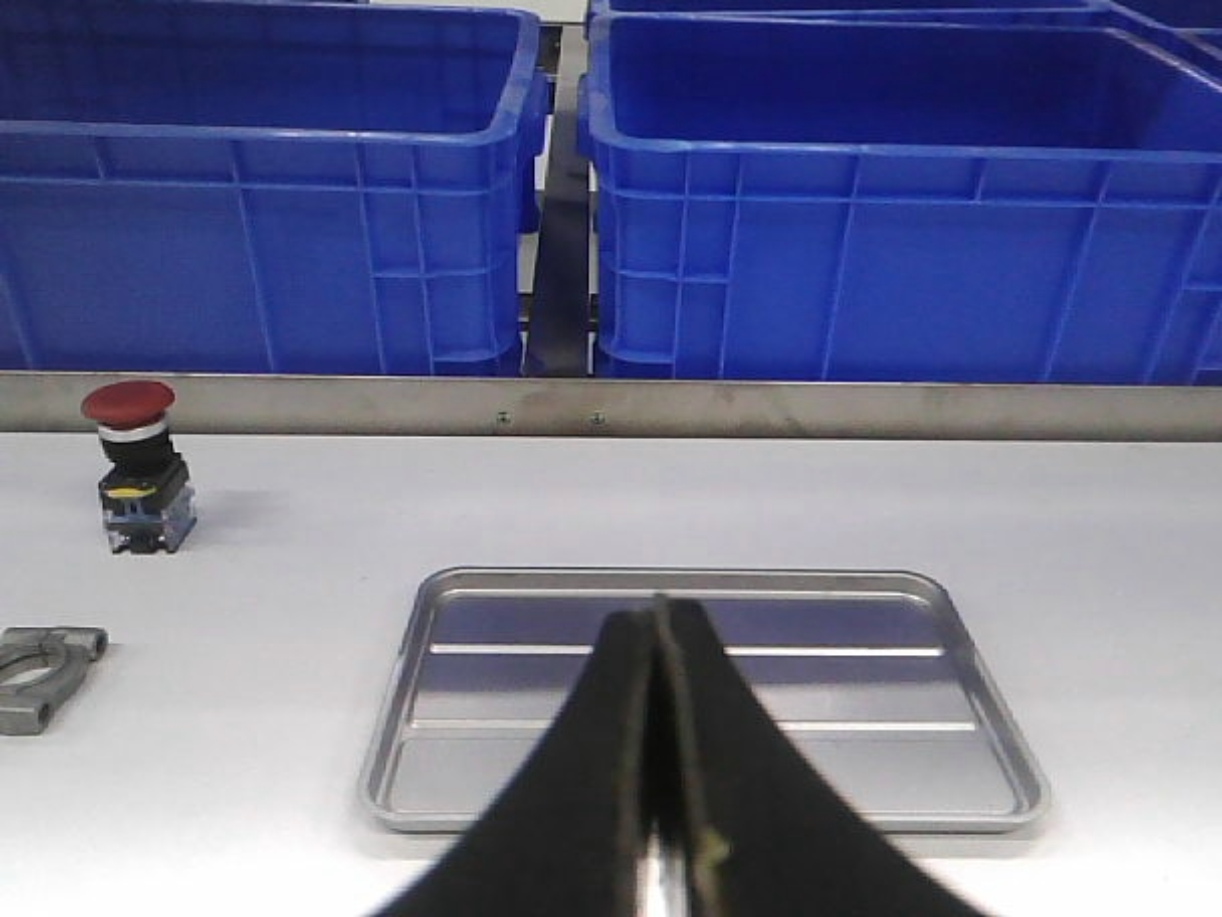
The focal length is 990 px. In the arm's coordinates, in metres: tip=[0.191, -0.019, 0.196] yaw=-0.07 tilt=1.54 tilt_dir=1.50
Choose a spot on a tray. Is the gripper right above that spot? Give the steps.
Tray: pixel (865, 664)
Where the gripper would land: below the image
Offset right in the image ≈ 0.095 m
Offset up in the image ≈ 0.248 m
Image right, in the arm's axes = (cos(yaw), sin(yaw)) = (cos(-0.07), sin(-0.07)) = (0.998, -0.070)
Image up, in the arm's axes = (-sin(yaw), cos(yaw)) = (0.070, 0.998)
Move = offset right × image right + offset up × image up = 0.095 × (0.998, -0.070) + 0.248 × (0.070, 0.998) = (0.112, 0.241) m
Target = tip + move = (0.191, -0.019) + (0.112, 0.241) = (0.303, 0.222) m
Distance to move = √(0.112² + 0.241²) = 0.266 m
Lined up (within 0.02 m)? 0.266 ≥ 0.02, so no
